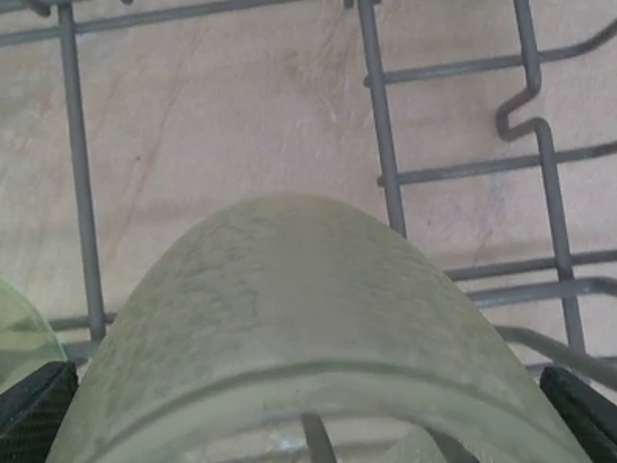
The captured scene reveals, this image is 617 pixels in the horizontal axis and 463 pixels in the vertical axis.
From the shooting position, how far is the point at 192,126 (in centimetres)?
21.6

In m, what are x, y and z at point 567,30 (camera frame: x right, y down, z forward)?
(0.091, -0.070, 0.213)

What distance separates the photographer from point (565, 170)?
0.21 m

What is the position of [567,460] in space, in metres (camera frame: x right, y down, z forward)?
(0.030, 0.026, 0.073)

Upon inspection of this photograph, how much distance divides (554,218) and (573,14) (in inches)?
3.03

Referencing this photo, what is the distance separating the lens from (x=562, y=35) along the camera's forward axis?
0.21 m

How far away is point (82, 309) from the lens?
0.21 meters

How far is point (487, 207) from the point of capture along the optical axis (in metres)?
0.21

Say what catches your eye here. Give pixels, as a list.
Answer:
- yellowish-clear cup (302, 305)

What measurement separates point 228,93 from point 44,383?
147 mm

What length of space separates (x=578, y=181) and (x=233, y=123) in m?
0.12

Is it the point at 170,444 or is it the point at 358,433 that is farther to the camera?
the point at 358,433

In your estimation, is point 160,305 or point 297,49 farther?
point 297,49

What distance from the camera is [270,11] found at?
216 mm

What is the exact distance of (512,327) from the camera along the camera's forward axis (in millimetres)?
206

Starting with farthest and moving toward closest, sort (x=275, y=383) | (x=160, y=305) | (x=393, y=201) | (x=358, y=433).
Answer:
(x=358, y=433)
(x=393, y=201)
(x=160, y=305)
(x=275, y=383)

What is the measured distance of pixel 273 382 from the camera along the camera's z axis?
0.07 m

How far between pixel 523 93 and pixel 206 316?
0.16 meters
